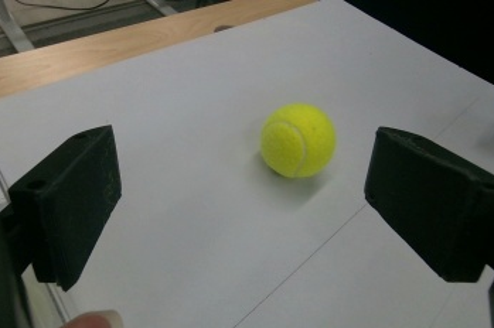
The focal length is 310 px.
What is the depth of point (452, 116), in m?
0.397
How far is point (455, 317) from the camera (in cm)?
23.2
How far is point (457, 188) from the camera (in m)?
0.069
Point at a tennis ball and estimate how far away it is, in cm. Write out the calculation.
Location: (297, 132)
Endpoints: (297, 103), (297, 177)
Span in the image = 177 - 103 = 74 px
True span ~ 6.3 cm
Distance = focal length * true span / span in the image = 310 * 6.3 / 74 = 26.4 cm
